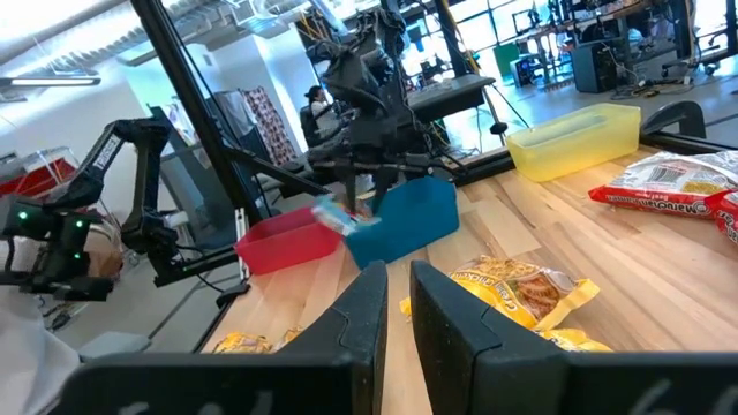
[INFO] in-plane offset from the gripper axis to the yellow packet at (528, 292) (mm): right by 127, then down by 121
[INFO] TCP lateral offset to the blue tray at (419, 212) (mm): right by 65
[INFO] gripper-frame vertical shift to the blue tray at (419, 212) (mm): down by 139
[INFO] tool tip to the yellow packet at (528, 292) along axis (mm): 178
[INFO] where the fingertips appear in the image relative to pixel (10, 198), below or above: below
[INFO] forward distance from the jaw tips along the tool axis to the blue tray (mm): 417
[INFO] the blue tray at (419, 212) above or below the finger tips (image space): above
